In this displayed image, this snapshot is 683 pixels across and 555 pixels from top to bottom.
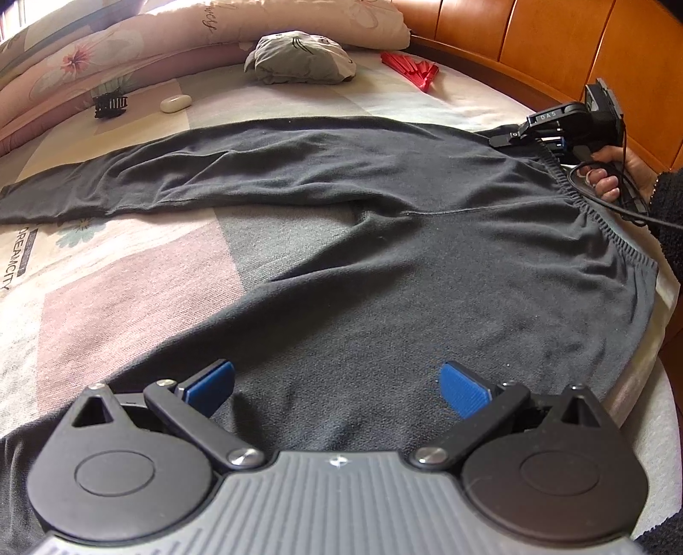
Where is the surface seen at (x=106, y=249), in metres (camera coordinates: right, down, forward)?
(-0.198, -0.033, 0.218)

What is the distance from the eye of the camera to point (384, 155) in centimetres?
31.0

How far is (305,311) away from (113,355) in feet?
0.419

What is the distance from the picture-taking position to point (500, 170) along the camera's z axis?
0.307 m

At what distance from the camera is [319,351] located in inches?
6.76

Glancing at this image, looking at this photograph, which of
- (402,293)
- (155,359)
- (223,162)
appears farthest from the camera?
(223,162)

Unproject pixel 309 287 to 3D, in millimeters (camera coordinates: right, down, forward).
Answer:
(-17, -1, 187)

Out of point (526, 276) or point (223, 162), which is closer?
point (526, 276)

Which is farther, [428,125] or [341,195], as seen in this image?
[428,125]

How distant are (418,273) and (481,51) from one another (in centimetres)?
84.8

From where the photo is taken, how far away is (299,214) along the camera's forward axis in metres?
0.244

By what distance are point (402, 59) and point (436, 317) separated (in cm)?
72.6

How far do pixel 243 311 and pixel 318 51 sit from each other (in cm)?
50.2

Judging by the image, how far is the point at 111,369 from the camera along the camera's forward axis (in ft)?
0.507

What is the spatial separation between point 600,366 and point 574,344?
0.029 m

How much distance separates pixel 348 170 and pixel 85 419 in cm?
27.5

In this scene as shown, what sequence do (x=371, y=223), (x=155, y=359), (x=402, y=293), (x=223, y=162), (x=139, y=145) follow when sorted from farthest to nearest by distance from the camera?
(x=139, y=145)
(x=223, y=162)
(x=371, y=223)
(x=402, y=293)
(x=155, y=359)

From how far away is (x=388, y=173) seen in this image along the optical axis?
0.285 metres

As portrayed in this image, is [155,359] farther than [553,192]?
No

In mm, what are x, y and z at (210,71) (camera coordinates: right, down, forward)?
(-309, -524, 589)

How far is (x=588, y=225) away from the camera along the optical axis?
26.0cm

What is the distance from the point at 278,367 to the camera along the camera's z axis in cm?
16.4

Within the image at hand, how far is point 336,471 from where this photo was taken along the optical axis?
5.3cm
